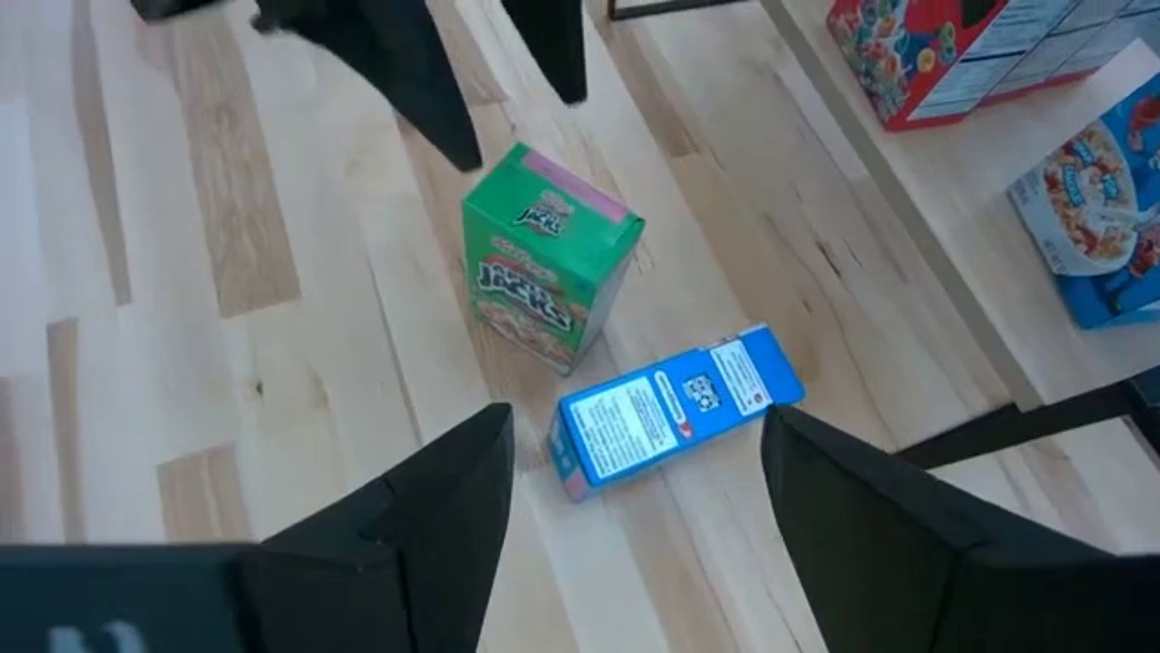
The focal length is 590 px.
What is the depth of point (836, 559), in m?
0.080
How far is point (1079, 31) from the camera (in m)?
0.248
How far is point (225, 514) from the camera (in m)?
0.305
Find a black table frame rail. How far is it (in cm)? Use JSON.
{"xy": [1008, 427], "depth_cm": 24.2}
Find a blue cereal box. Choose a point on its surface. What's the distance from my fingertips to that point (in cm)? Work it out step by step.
Where the fingertips would meet: pixel (642, 430), depth ≈ 10.9 cm
Blue cereal box: pixel (662, 409), depth ≈ 28.2 cm
Ahead = object depth - fingertip depth = 28.2 - 10.9 = 17.3 cm
Right of the fingertips ≈ 2.7 cm
Down from the fingertips ≈ 1.9 cm
Total distance = √(ahead² + right² + down²) = √(17.3² + 2.7² + 1.9²) = 17.6 cm
